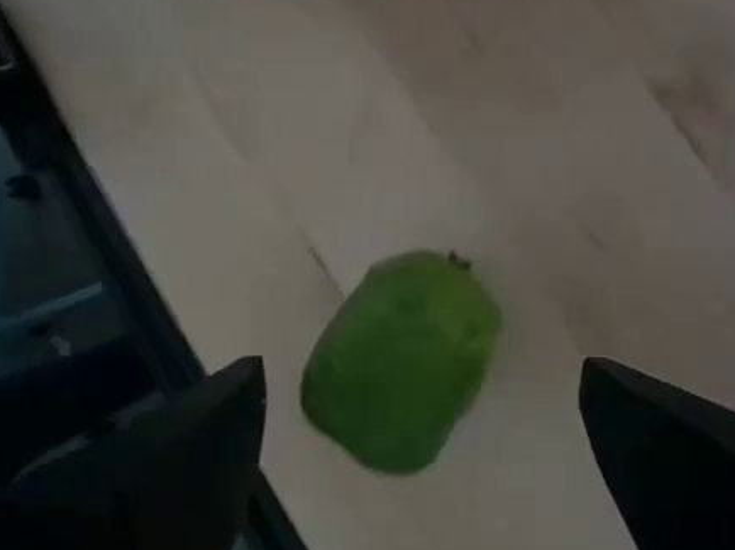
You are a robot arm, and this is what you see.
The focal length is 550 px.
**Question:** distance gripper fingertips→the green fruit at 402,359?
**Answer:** About 0.9 cm.

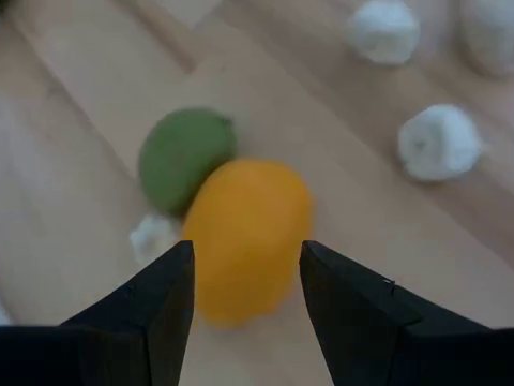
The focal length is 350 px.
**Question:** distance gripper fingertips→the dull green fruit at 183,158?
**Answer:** About 7.9 cm.

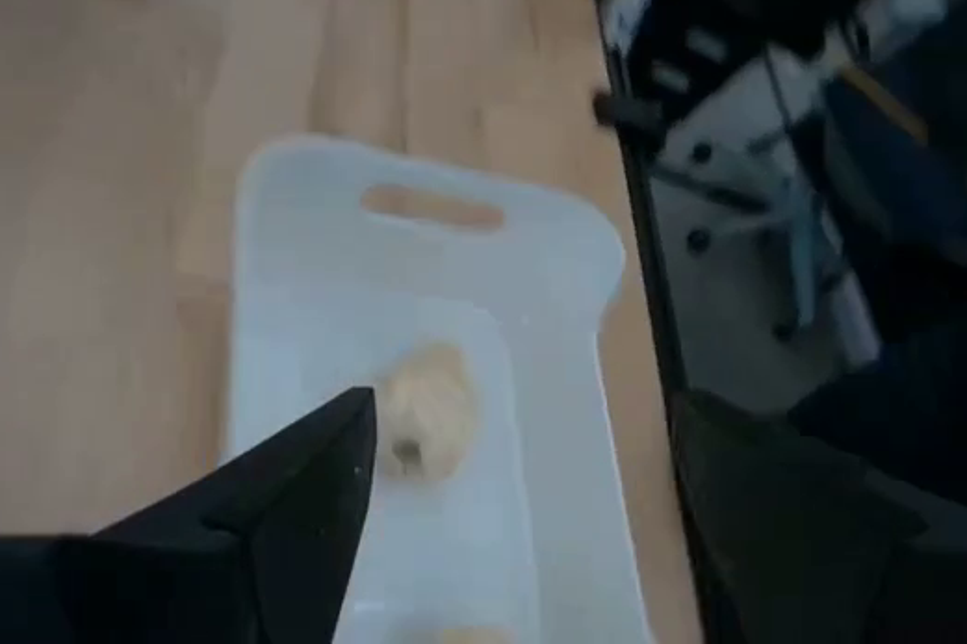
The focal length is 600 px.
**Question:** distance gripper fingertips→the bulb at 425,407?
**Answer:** About 10.3 cm.

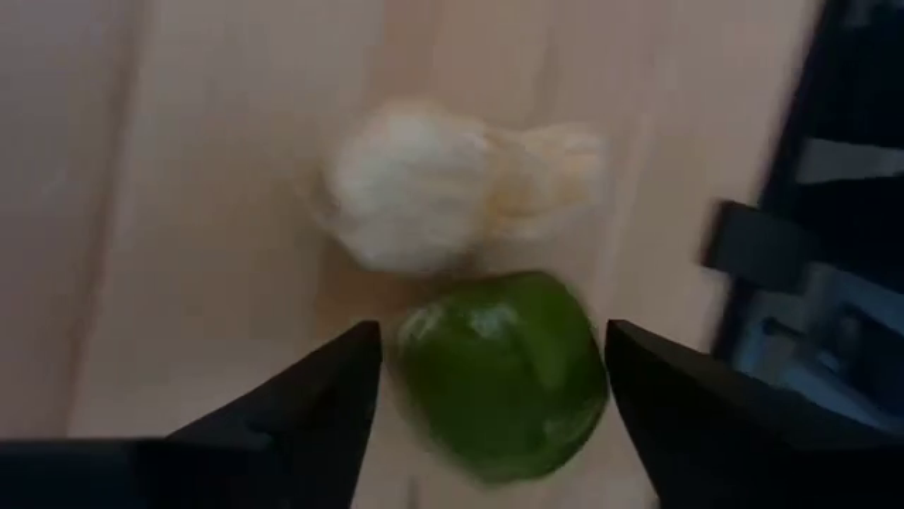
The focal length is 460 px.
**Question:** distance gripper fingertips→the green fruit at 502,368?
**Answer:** About 1.6 cm.

